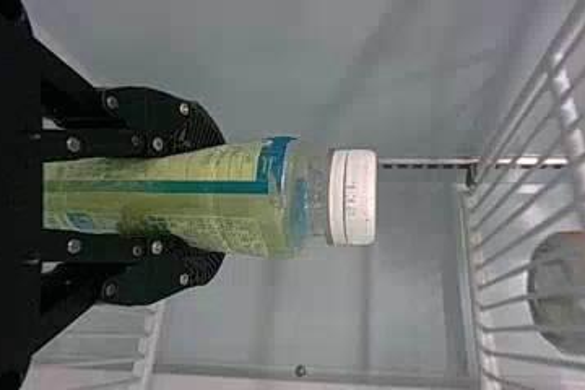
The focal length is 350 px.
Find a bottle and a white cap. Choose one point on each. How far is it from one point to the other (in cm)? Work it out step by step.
Bottle: pixel (246, 199), depth ≈ 13.2 cm
White cap: pixel (353, 163), depth ≈ 14.0 cm
Offset across the image ≈ 4.3 cm
Depth offset = 14.0 - 13.2 = 0.8 cm
Straight-line distance = √(offset across the image² + depth offset²) = √(4.3² + 0.8²) = 4.4 cm
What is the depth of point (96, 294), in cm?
11.4
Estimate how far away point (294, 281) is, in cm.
33.9
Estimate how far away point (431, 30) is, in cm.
19.3
